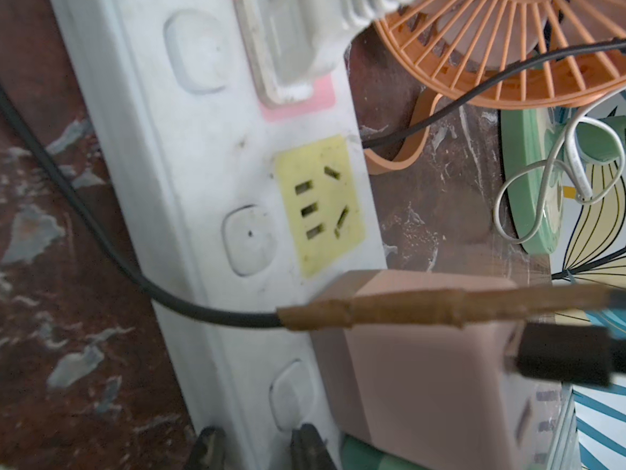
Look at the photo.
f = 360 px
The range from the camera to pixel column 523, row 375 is 8 centimetres.
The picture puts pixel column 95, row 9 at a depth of 7 centimetres.
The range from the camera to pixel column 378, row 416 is 10 centimetres.
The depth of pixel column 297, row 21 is 9 centimetres.
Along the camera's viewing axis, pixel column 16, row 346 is 7 centimetres out.
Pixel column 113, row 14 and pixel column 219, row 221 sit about 5 centimetres from each other.
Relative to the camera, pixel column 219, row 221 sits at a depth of 8 centimetres.
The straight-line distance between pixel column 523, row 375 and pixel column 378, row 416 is 4 centimetres.
